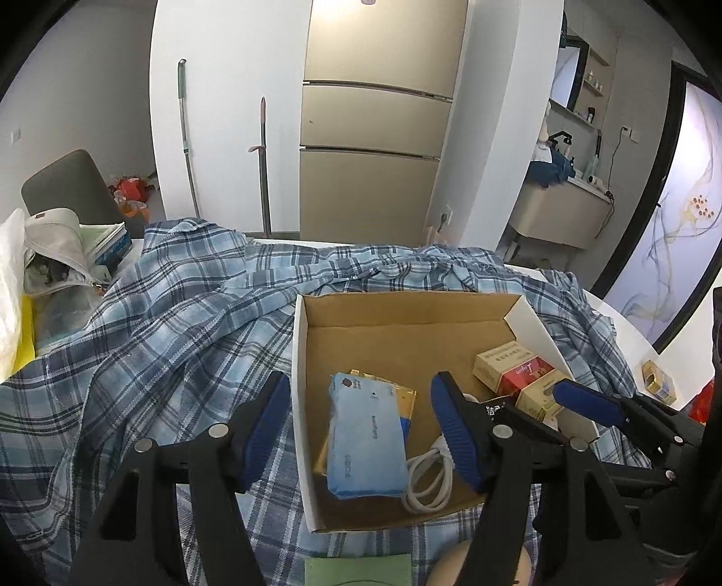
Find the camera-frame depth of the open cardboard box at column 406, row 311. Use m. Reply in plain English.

Measured from the camera, the open cardboard box at column 406, row 311 is 0.265 metres away.

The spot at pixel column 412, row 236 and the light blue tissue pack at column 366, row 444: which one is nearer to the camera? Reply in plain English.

When the spot at pixel column 412, row 236 and the light blue tissue pack at column 366, row 444 are compared by distance to the camera, the closer is the light blue tissue pack at column 366, row 444.

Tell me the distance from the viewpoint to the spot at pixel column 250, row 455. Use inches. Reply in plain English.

From the lens, the spot at pixel column 250, row 455 is about 2.7 inches away.

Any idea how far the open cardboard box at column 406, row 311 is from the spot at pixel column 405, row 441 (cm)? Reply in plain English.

Going straight from the open cardboard box at column 406, row 311 to the spot at pixel column 405, row 441 covers 12.4 centimetres.

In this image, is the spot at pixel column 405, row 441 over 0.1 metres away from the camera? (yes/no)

Yes

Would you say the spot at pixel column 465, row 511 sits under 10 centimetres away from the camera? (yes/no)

No

